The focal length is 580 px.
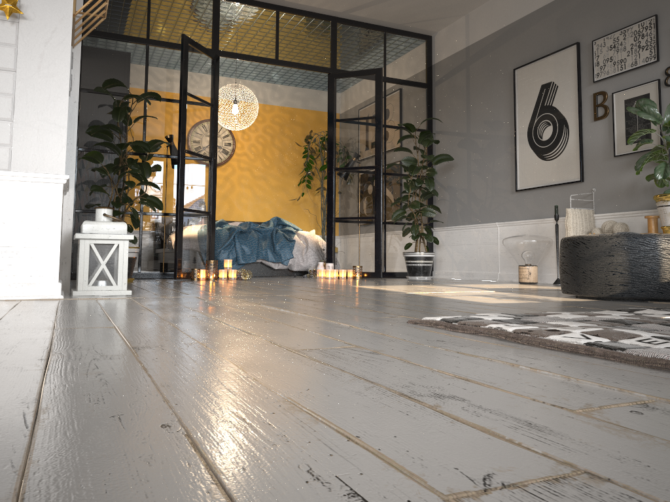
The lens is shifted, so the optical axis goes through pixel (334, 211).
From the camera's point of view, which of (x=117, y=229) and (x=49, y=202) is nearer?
(x=49, y=202)

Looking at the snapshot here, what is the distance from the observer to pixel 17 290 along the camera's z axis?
2686 millimetres

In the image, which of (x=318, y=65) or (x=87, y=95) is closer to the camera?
(x=87, y=95)

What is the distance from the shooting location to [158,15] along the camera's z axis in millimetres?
5831

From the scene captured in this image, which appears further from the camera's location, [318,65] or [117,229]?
[318,65]

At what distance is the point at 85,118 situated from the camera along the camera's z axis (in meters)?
5.47

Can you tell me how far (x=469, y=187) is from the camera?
6.41m

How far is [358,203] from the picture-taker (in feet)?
20.8

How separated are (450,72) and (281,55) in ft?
6.58

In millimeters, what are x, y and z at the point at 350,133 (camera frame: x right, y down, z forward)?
(171, -875, 6447)

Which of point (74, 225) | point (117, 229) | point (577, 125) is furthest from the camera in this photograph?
point (74, 225)

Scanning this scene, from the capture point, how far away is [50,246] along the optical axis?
277cm

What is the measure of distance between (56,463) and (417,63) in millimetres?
6992

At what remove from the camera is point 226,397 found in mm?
817

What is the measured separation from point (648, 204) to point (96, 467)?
468 centimetres

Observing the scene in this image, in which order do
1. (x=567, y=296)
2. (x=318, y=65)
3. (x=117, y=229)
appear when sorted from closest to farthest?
(x=117, y=229) → (x=567, y=296) → (x=318, y=65)

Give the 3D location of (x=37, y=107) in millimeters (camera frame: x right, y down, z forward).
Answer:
(-1422, -498, 2769)

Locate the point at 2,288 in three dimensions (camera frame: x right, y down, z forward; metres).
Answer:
(-1.53, 0.35, 2.66)

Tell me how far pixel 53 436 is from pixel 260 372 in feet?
1.40

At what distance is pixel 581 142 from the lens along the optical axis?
499cm

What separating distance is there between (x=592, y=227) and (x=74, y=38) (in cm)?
407

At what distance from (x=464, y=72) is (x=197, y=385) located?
20.4ft

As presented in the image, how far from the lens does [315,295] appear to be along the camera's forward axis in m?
3.15
